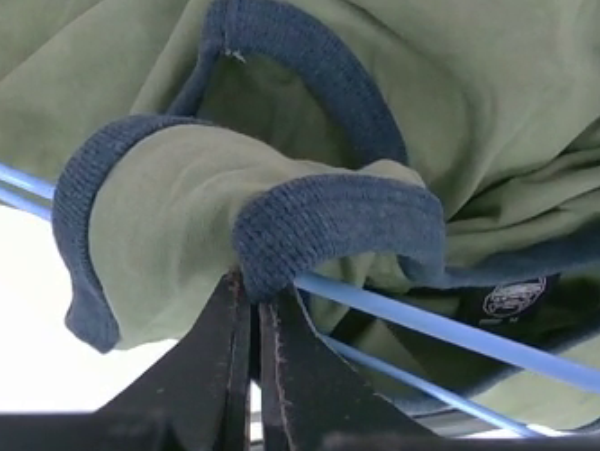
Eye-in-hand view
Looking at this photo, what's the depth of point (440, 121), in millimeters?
Somewhere near 230 millimeters.

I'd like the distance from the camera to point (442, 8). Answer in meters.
The depth is 0.209 meters.

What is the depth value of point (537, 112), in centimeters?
Maybe 23.8 centimeters.

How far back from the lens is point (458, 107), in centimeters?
Looks like 22.5 centimeters.

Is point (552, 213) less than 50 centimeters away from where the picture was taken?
Yes

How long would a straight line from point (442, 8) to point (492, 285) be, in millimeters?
Roughly 104 millimeters.

